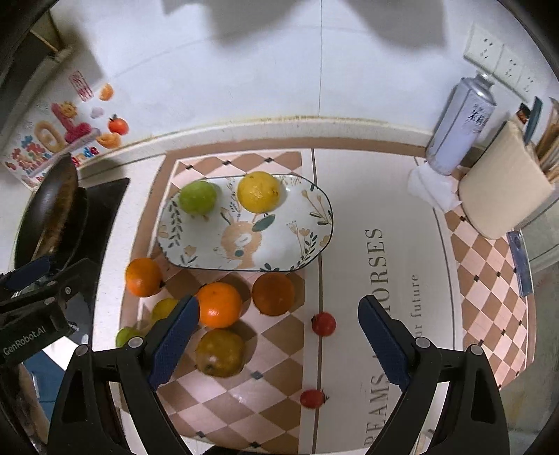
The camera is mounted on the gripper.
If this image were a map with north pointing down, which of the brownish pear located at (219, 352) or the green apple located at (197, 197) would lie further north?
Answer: The brownish pear
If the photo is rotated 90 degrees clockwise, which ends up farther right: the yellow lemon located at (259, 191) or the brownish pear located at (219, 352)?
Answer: The yellow lemon
